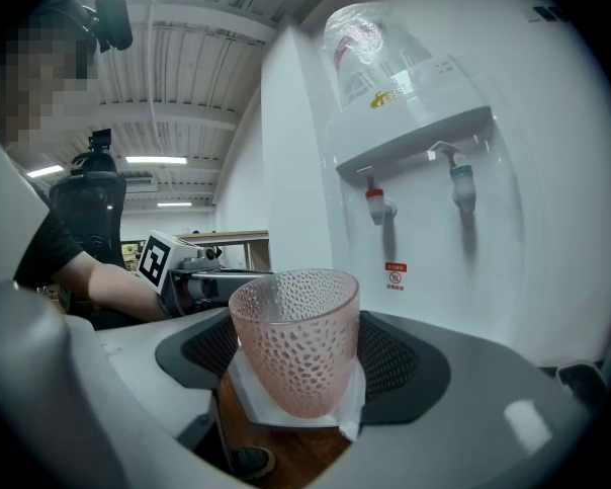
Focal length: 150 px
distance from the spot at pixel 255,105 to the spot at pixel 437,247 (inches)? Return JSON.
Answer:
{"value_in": 102.4}
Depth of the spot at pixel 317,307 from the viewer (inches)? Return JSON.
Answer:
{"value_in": 3.9}
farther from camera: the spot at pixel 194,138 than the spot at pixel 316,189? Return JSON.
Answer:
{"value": true}
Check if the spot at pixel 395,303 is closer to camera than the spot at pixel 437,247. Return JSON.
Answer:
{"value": false}
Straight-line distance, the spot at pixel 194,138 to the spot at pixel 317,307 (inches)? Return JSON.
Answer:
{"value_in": 157.0}
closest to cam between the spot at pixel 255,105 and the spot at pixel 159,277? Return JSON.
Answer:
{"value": "spot at pixel 159,277"}
